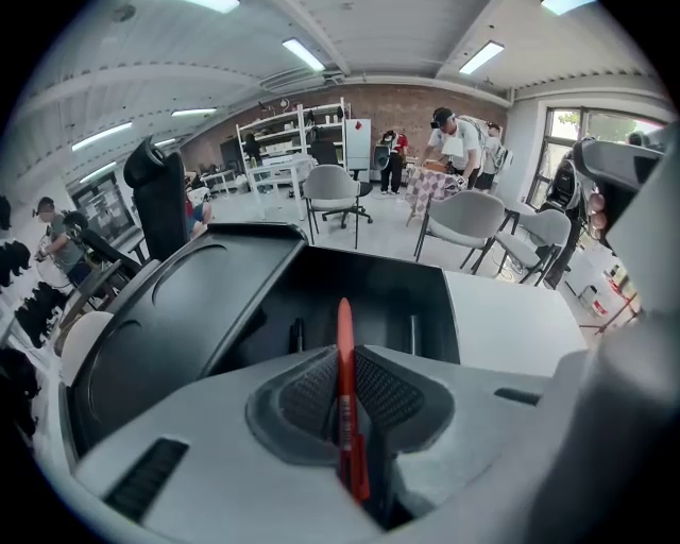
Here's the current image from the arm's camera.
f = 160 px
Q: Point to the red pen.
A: (344,325)
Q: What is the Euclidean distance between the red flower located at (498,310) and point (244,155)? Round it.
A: I can't tell, because I don't see any red flower.
